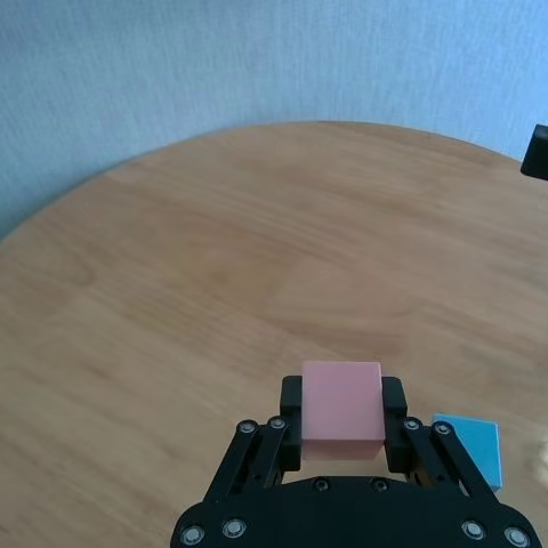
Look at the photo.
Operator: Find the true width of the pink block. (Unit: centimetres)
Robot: 2.9
